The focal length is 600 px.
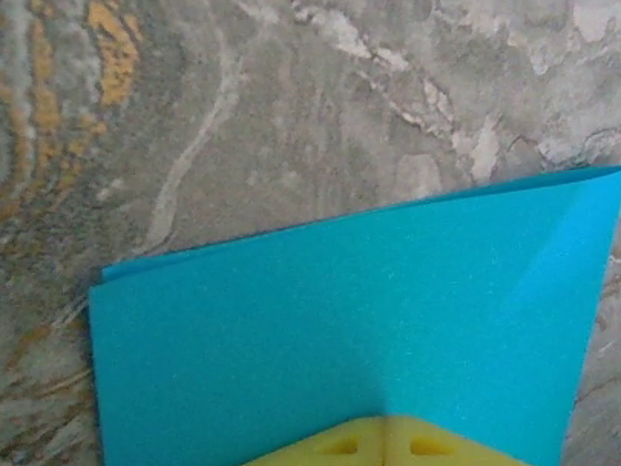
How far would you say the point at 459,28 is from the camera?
0.249 feet

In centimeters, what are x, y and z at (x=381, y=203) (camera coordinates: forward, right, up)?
(7.8, 0.9, 0.4)

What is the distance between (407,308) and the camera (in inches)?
3.34

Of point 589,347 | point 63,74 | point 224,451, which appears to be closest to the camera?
point 63,74

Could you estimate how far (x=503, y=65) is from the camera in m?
0.083

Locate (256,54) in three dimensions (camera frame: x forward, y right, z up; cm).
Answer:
(6.1, -0.5, 1.8)

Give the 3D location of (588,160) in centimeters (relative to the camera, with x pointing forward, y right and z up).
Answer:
(10.4, 5.0, 1.3)

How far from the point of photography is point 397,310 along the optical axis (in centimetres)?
8.4

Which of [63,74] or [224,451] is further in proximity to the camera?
[224,451]

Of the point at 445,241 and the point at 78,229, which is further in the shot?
the point at 445,241

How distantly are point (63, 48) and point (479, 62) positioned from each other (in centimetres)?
5.3

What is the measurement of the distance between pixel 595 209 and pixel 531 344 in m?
0.027

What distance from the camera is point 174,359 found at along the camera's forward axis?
66mm

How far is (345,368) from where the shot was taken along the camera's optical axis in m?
0.082

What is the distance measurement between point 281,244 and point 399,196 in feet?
0.062

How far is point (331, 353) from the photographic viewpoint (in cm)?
7.9

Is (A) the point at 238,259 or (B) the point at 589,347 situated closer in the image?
(A) the point at 238,259

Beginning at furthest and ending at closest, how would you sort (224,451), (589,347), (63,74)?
(589,347)
(224,451)
(63,74)

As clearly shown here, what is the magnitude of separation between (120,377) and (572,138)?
8.0 centimetres

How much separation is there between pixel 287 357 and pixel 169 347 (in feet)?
0.052

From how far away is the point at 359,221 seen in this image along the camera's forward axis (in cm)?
7.5

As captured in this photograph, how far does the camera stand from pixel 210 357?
0.069 m
